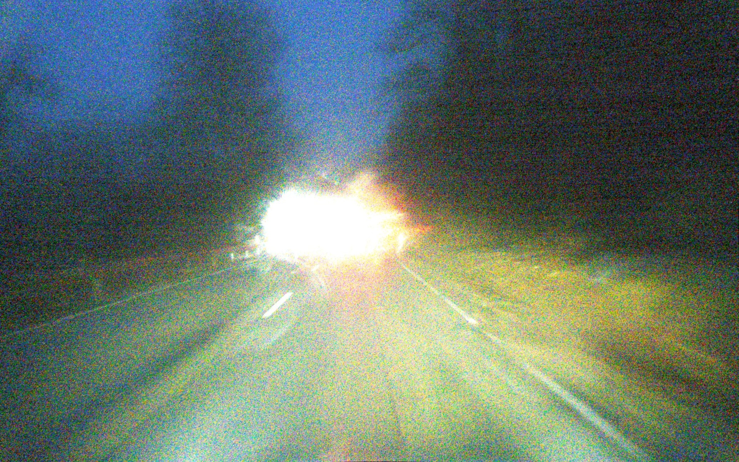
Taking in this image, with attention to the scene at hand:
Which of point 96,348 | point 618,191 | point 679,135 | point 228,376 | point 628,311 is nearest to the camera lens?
point 228,376

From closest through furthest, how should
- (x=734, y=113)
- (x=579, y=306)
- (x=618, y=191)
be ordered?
(x=579, y=306), (x=734, y=113), (x=618, y=191)

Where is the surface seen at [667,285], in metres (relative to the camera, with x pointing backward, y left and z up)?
(-9.05, -4.25, -0.80)

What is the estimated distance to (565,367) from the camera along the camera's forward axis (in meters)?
6.72

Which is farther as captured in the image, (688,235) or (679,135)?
(679,135)

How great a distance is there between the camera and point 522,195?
26212 mm

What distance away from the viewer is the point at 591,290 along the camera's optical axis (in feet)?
34.9

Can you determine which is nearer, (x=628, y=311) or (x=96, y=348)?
(x=96, y=348)

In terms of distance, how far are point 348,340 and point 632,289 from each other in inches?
176

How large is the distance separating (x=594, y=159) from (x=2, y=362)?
16.0 metres

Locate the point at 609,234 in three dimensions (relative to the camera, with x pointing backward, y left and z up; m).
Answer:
(-16.17, -6.09, -0.19)

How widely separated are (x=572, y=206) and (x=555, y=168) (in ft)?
14.1

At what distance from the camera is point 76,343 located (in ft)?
27.8

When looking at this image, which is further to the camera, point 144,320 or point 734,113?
point 734,113

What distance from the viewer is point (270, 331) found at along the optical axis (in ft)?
30.2

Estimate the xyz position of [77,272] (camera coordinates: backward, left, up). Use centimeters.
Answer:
(-1341, 642, -93)

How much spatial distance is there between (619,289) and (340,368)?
5220mm

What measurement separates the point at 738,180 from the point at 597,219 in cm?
677

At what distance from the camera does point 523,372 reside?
696 cm

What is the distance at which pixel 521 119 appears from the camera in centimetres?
2671

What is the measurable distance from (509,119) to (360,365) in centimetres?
2120

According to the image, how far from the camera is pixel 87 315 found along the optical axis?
1179 cm

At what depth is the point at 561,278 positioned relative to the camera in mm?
12726
